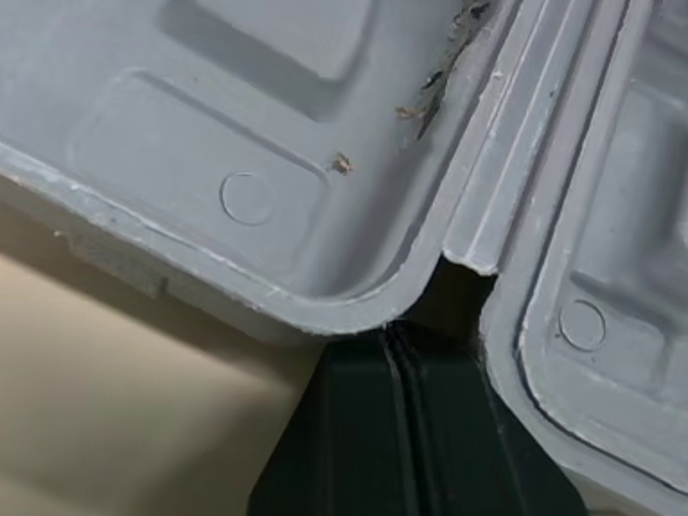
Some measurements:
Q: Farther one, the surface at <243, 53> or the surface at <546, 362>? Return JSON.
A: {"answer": "surface at <243, 53>"}
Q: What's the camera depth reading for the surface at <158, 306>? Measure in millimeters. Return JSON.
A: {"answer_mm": 97}
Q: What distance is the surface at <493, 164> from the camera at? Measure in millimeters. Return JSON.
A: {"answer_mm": 92}
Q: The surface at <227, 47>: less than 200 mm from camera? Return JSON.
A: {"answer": true}
